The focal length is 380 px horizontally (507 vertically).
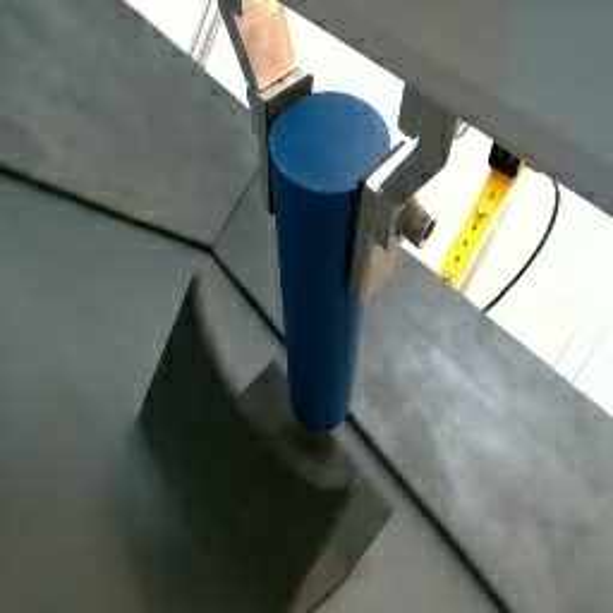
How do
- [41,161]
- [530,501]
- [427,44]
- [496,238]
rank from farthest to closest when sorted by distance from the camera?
1. [496,238]
2. [41,161]
3. [530,501]
4. [427,44]

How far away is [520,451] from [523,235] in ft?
0.878

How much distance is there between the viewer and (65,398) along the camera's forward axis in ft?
0.650

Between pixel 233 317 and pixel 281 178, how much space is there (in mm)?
311

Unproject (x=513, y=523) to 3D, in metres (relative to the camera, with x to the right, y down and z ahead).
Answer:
(0.189, 0.141, 0.327)

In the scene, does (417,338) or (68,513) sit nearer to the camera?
(68,513)

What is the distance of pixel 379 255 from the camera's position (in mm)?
118

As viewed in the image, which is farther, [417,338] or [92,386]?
[417,338]

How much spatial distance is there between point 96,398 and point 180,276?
0.214 metres

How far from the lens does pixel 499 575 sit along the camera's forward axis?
307 millimetres

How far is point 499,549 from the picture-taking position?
0.317 metres

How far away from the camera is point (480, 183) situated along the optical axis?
1.843 feet

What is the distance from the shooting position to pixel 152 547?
0.167 m

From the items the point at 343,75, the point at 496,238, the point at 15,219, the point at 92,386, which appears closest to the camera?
the point at 92,386

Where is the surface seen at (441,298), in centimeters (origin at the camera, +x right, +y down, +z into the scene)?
(17.6, -1.0, 46.3)

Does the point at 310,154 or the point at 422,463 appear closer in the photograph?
the point at 310,154

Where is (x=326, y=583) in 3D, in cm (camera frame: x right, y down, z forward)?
(1.5, 11.1, 20.2)

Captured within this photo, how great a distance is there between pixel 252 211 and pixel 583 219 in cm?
45.0

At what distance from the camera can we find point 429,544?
0.309 metres

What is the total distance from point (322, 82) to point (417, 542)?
656 mm

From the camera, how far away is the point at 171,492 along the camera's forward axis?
19.5cm

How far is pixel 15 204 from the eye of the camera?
0.315 meters

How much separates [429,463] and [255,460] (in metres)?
0.245
